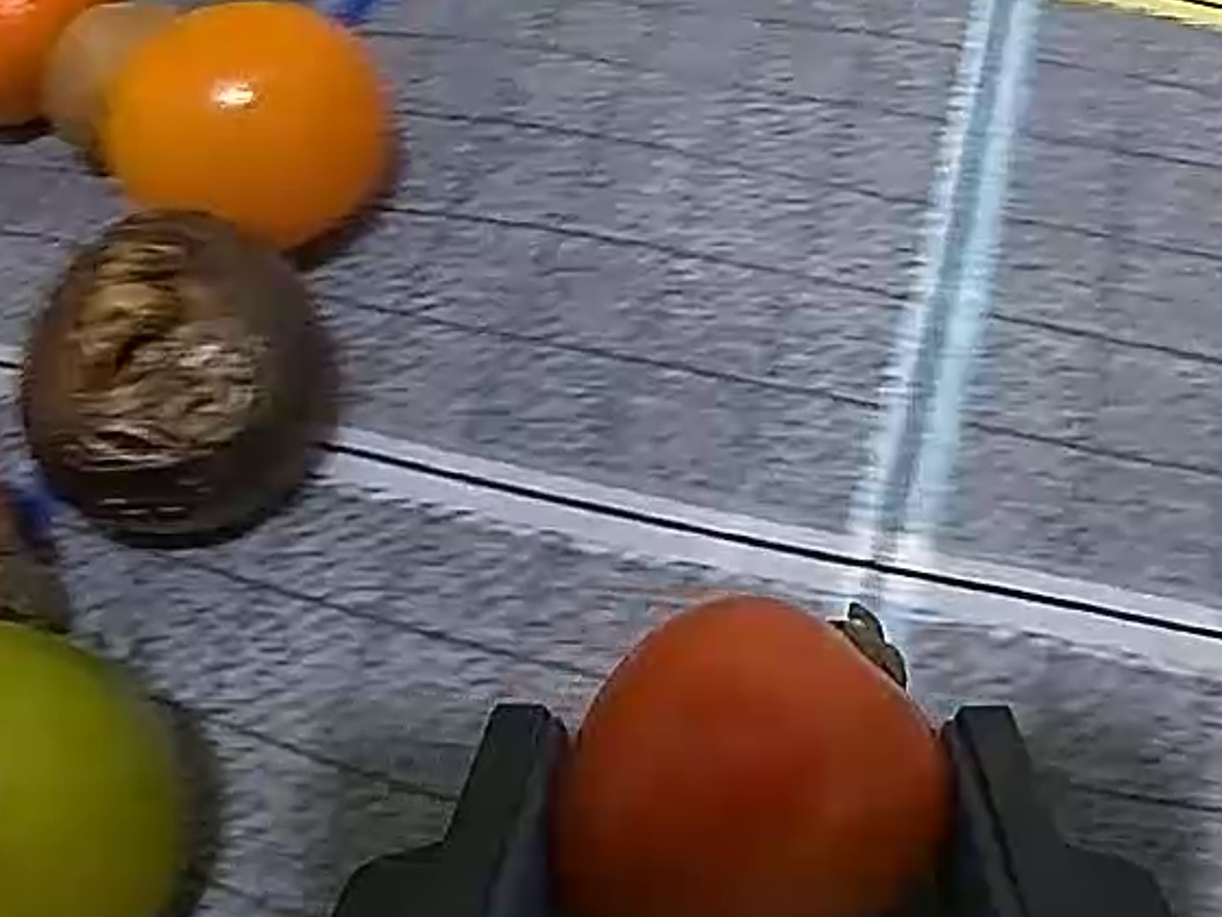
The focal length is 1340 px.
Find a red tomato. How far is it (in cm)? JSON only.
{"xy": [752, 798], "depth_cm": 9.9}
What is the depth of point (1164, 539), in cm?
14.2
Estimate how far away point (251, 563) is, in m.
0.147
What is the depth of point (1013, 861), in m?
0.090
